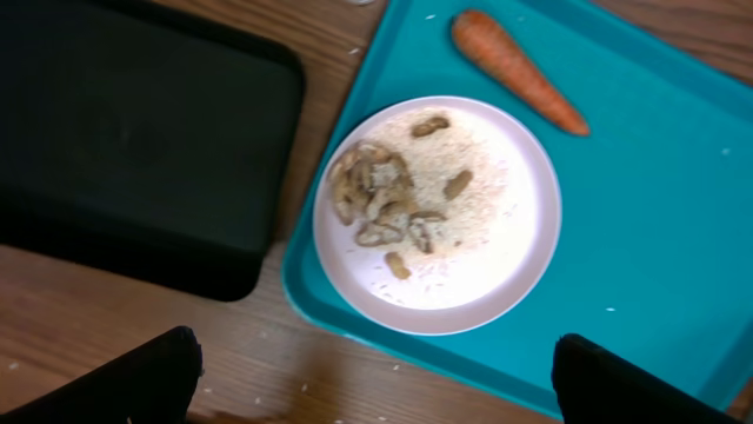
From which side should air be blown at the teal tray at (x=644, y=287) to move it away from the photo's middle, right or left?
left
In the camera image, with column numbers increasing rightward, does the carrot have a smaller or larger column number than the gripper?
larger
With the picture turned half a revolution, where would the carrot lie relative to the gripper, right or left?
left
